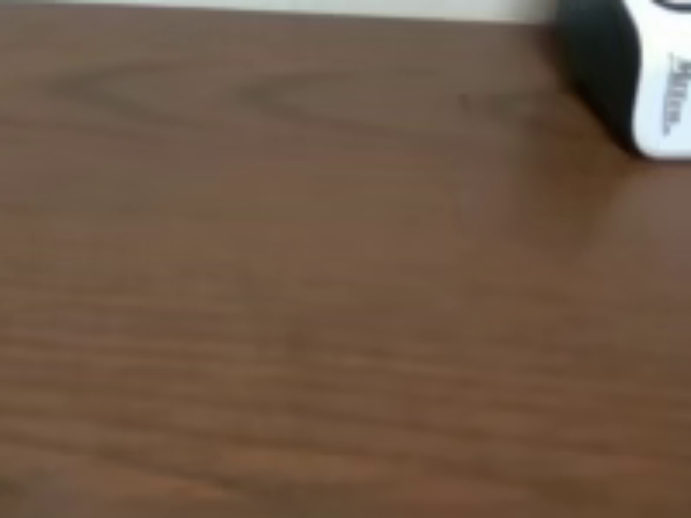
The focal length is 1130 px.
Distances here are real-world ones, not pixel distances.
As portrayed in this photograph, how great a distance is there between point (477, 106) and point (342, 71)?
0.070 metres

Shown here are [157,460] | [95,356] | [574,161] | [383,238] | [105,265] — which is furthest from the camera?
[574,161]

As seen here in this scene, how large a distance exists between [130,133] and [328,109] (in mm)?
96

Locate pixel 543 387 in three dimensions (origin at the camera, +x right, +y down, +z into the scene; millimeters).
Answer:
(64, 42, 386)

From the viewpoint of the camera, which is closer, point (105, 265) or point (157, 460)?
point (157, 460)

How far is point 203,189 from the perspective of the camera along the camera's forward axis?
0.463 metres

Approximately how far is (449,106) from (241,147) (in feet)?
0.366

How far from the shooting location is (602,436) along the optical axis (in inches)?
14.57

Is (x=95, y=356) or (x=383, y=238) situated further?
(x=383, y=238)

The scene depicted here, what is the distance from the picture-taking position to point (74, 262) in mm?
412

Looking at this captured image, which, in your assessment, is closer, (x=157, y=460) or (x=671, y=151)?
(x=157, y=460)

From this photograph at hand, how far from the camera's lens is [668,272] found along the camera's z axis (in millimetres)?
451

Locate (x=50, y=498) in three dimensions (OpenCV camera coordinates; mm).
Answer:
(-85, 68, 319)

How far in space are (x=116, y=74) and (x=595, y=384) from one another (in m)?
0.276

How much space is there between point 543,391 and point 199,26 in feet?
0.990

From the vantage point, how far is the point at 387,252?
440mm

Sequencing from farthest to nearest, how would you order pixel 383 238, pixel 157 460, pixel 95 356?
1. pixel 383 238
2. pixel 95 356
3. pixel 157 460

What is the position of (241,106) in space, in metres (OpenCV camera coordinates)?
(-0.049, -0.072, 0.523)

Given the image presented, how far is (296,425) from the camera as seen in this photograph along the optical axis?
1.170 ft

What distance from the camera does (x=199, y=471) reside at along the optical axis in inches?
13.22

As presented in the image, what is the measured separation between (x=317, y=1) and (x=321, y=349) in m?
0.286

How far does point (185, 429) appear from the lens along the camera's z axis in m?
0.349

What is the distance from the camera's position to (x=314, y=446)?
350 millimetres
